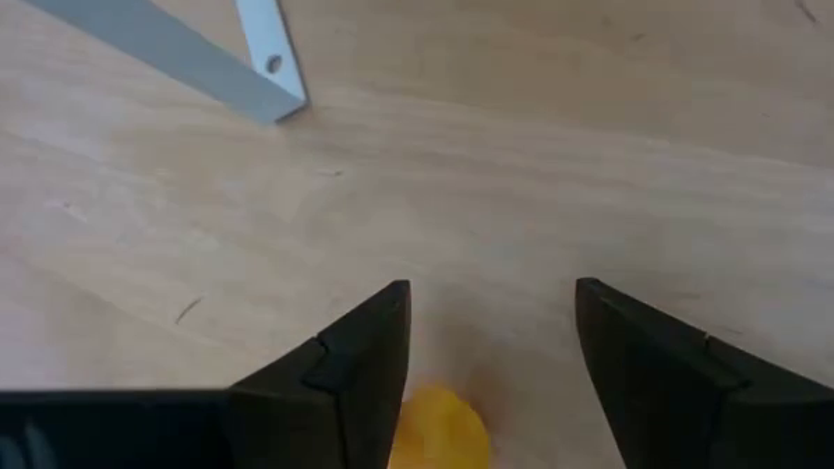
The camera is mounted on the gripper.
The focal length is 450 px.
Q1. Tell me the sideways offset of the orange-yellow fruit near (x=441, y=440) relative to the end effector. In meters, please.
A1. left by 0.012 meters

